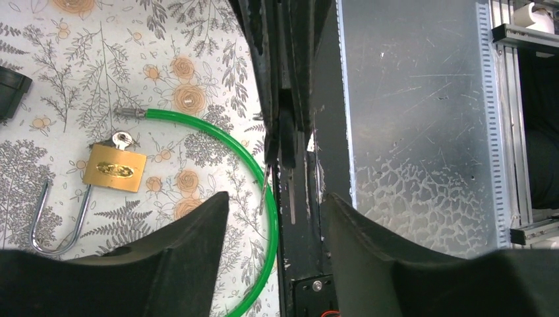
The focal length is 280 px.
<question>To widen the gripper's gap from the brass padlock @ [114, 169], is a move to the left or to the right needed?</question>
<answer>right</answer>
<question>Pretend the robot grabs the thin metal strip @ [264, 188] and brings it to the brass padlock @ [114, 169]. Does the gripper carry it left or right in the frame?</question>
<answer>left</answer>
